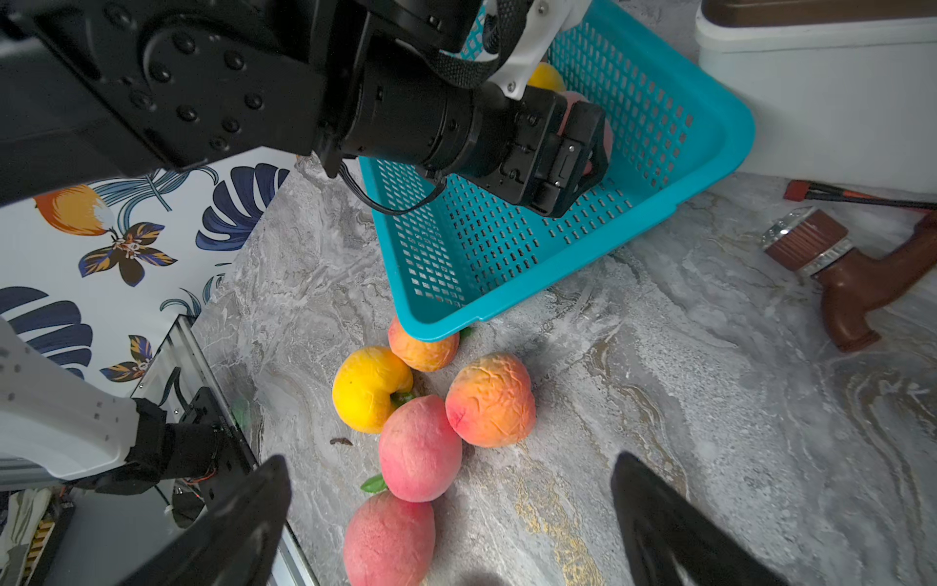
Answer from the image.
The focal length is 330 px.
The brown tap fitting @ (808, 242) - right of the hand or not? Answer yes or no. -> Yes.
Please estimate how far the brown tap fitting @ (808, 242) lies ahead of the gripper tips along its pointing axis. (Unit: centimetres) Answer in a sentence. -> The axial distance from the jaws to the brown tap fitting @ (808, 242) is 14.6 centimetres.
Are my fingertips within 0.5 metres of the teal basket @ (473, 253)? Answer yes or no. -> Yes.
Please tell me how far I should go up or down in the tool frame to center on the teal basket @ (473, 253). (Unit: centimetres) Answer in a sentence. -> For the arm to point straight at the teal basket @ (473, 253), its up/down shift in the tool frame is 4.7 centimetres down.
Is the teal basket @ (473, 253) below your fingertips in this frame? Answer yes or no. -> No.
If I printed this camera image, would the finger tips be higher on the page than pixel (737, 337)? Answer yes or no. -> No.
